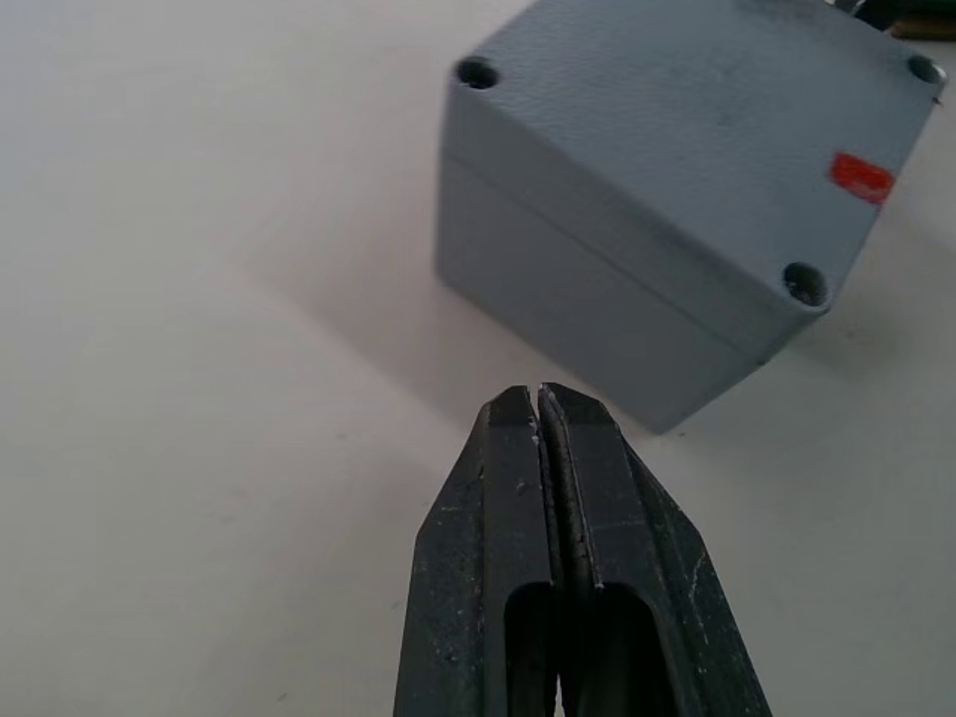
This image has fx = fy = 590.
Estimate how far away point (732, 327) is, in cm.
10.0
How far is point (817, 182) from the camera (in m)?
0.101
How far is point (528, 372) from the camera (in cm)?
14.0
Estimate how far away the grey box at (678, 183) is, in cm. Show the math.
Physical span: about 7.3 cm
Opposite edges: (456, 67), (846, 272)
Apparent span = sqrt((846 - 456)^2 + (272 - 67)^2) = 441 px
Depth = focal length * physical span / apparent span = 590 * 7.3 / 441 = 9.8 cm
